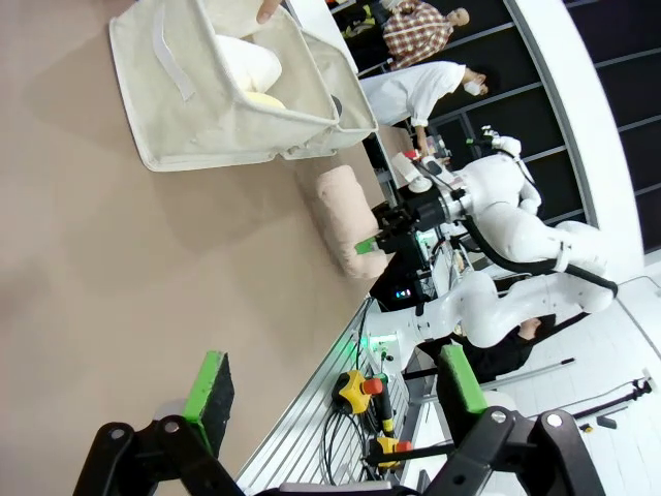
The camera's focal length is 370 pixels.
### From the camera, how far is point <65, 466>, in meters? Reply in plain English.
Measured from the camera, point <65, 466> is 0.193 meters away.

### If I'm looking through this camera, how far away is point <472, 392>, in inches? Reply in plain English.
Point <472, 392> has a depth from the camera of 4.4 inches.

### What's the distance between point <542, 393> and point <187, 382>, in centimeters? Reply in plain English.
The direct distance between point <542, 393> and point <187, 382> works out to 347.0 centimeters.

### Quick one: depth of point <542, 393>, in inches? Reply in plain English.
The z-distance from the camera to point <542, 393> is 112.6 inches.

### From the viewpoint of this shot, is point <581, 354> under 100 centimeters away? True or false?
false

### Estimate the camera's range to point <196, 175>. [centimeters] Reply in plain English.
In camera coordinates, point <196, 175> has a depth of 43.1 centimeters.

